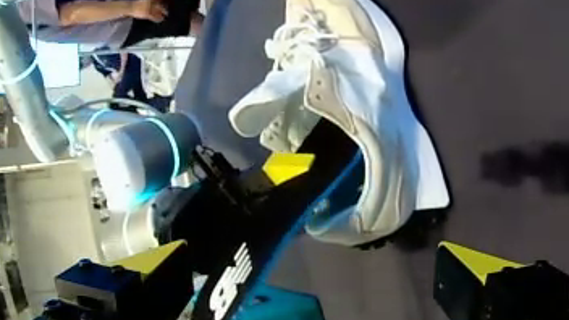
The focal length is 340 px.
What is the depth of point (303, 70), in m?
0.277
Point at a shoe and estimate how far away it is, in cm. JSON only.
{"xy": [337, 50], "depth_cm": 29.3}
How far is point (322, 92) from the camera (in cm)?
26.6
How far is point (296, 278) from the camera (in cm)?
53.0
